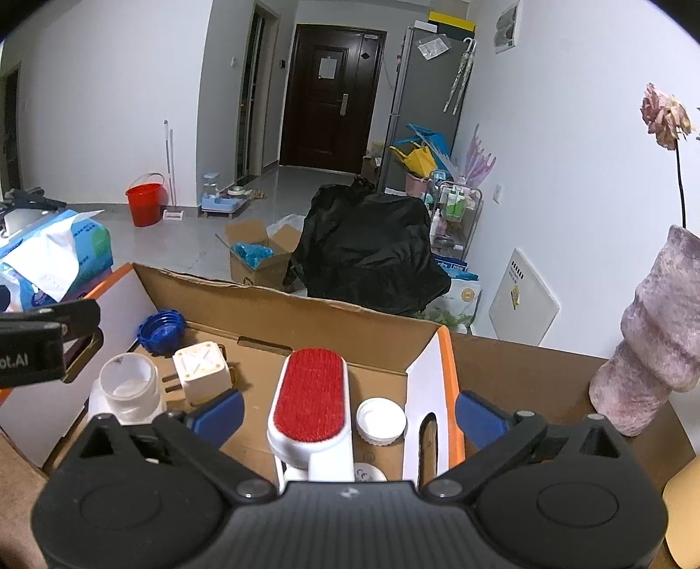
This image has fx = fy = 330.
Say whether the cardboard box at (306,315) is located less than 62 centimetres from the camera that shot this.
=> yes
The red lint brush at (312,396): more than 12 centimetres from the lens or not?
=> yes
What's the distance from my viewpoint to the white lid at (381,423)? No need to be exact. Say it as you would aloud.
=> twenty-five centimetres
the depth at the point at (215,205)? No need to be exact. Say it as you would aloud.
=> two hundred thirty-two centimetres
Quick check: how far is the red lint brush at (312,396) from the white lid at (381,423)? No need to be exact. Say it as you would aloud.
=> seven centimetres
